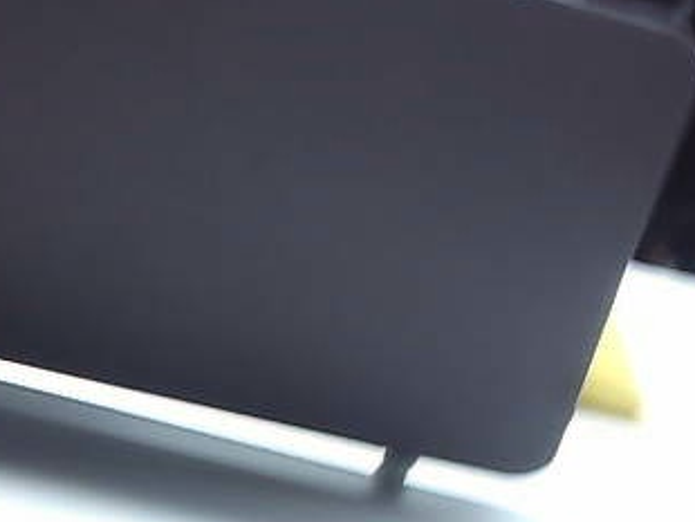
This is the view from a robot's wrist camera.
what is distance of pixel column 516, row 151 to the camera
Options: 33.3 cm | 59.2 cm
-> 59.2 cm
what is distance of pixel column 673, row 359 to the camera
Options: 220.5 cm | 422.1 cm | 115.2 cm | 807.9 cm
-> 115.2 cm
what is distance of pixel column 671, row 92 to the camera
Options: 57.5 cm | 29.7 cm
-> 57.5 cm
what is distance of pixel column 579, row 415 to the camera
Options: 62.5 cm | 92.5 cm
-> 92.5 cm
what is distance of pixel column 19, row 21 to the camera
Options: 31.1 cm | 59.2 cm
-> 59.2 cm
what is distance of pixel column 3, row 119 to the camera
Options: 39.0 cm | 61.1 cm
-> 61.1 cm
